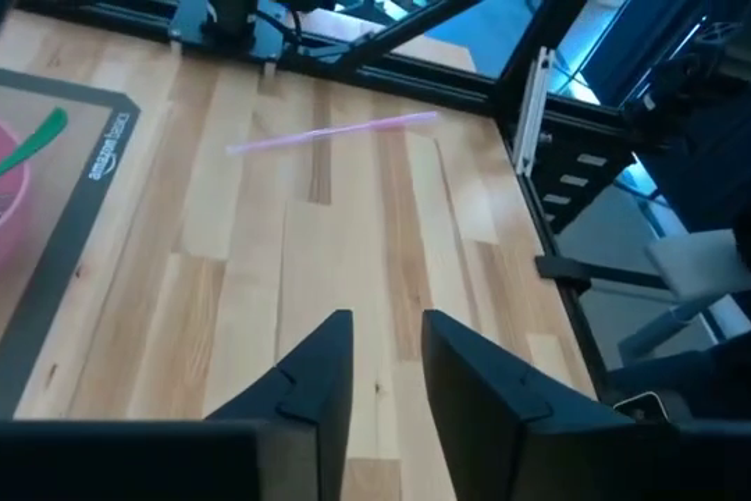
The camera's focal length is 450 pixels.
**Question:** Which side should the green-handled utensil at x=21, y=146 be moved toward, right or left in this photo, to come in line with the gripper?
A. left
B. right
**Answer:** B.

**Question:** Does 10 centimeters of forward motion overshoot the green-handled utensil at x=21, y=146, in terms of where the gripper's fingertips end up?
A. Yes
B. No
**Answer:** B.

